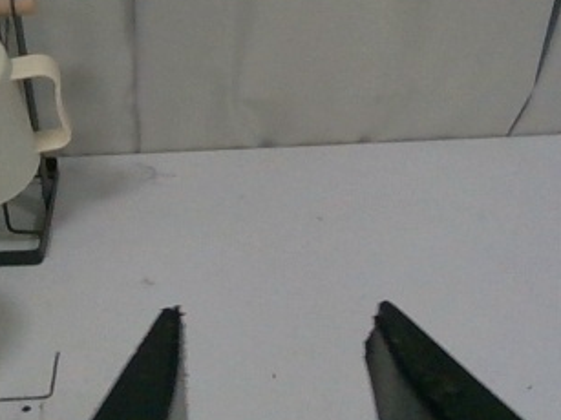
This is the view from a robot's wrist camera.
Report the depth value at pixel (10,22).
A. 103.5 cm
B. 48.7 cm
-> B
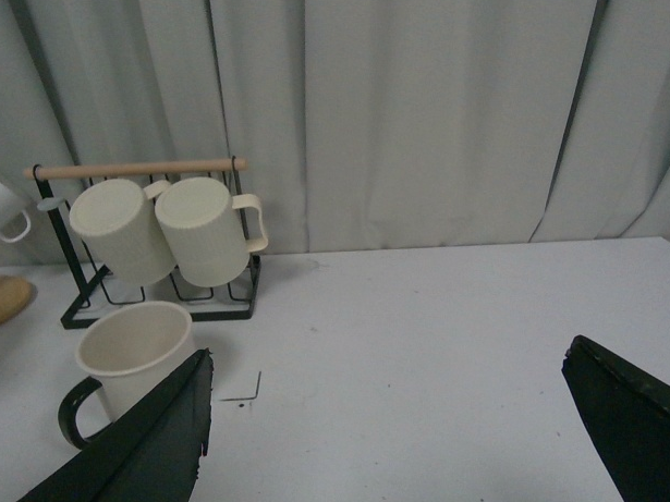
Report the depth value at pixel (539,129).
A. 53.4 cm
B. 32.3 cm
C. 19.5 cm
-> A
